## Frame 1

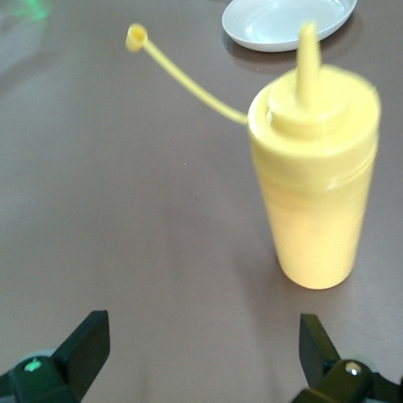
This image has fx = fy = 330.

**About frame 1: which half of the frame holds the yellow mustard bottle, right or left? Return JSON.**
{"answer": "right"}

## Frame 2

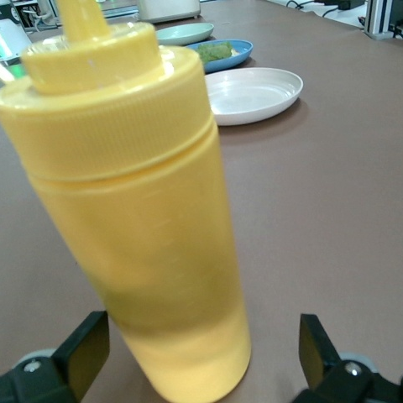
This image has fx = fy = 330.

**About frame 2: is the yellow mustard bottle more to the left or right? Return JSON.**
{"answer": "left"}

